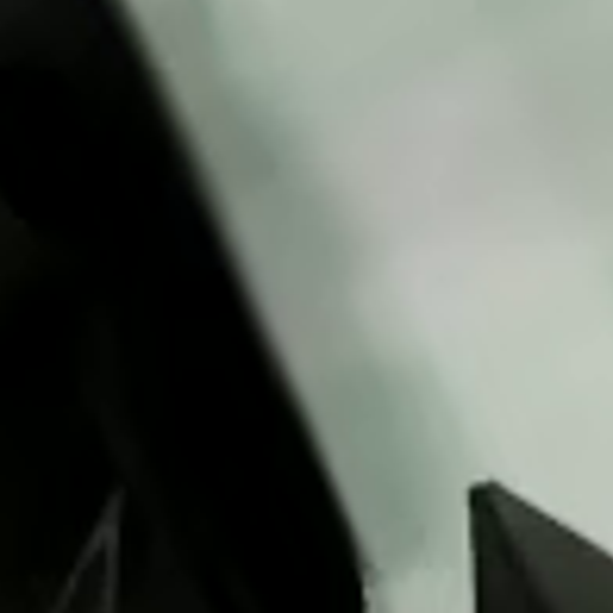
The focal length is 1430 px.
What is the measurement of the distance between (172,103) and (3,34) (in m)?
0.038

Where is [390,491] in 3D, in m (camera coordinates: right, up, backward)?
(0.017, -0.036, -0.285)

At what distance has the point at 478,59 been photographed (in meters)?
0.244

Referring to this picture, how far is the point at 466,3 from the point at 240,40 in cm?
5.2

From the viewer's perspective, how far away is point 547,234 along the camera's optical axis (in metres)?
0.245

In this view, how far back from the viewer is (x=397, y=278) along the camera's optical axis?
268 mm

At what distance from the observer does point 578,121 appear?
0.235 m

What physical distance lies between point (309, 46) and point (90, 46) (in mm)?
48

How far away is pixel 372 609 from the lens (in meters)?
0.296

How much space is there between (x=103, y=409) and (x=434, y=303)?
0.071 m

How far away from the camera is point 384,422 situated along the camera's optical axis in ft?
0.920

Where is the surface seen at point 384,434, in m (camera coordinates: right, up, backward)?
(0.015, -0.025, -0.281)

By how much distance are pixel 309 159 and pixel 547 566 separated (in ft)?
0.413

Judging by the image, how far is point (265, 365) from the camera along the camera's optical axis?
292 millimetres

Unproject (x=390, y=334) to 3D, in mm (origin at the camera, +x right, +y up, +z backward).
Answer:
(16, -5, -273)

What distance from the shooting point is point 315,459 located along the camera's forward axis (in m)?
0.292

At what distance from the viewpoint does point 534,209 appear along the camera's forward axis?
24.5 centimetres
